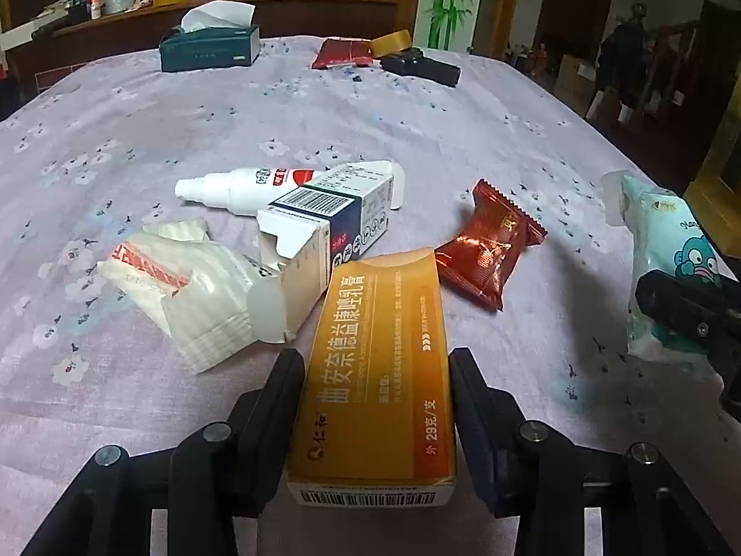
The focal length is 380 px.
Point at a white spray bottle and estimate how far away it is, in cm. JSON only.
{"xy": [239, 187], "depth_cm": 21.8}
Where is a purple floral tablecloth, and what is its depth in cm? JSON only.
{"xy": [98, 144], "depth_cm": 29.6}
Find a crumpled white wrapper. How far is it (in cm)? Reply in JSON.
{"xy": [179, 290], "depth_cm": 13.8}
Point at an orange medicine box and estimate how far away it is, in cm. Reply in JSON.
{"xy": [382, 374], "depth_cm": 11.4}
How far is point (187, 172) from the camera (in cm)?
26.7
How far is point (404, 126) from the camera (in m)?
0.36
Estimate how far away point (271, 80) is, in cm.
44.2
